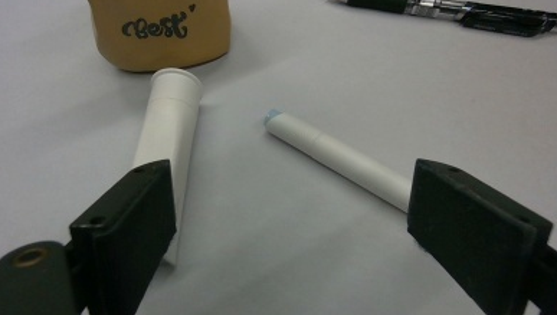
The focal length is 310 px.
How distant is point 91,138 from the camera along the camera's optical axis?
161mm

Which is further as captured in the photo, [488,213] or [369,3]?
[369,3]

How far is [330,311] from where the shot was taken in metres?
0.117

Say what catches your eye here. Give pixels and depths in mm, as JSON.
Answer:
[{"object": "tan cup", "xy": [157, 20], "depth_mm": 154}]

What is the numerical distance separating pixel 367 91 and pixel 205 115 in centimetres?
9.3

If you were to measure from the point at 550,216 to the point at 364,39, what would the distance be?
5.44 inches

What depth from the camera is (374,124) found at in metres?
0.167

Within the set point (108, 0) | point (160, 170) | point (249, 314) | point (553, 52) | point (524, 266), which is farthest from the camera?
point (553, 52)

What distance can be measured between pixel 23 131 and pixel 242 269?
5.68 inches

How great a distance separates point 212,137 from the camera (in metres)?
0.162

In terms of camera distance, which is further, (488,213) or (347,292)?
(347,292)

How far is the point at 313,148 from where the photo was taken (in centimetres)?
14.5

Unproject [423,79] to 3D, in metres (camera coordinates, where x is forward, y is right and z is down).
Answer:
(0.186, 0.085, -0.046)

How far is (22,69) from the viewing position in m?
0.192

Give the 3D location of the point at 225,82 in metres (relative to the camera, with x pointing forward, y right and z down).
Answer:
(0.185, -0.032, -0.045)

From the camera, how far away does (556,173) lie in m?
0.150

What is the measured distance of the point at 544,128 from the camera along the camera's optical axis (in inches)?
6.50

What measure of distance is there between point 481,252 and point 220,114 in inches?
5.27
